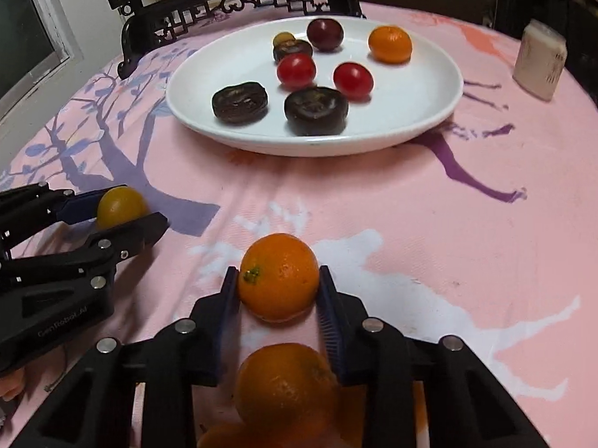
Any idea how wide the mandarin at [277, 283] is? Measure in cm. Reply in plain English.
The true width of the mandarin at [277, 283] is 3.3cm.

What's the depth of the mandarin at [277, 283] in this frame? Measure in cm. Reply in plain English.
The estimated depth of the mandarin at [277, 283] from the camera is 10.3cm.

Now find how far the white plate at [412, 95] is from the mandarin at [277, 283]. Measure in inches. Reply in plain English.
The distance from the mandarin at [277, 283] to the white plate at [412, 95] is 7.5in.

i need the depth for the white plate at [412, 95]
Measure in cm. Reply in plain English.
The range from the camera to the white plate at [412, 95] is 19.6cm.

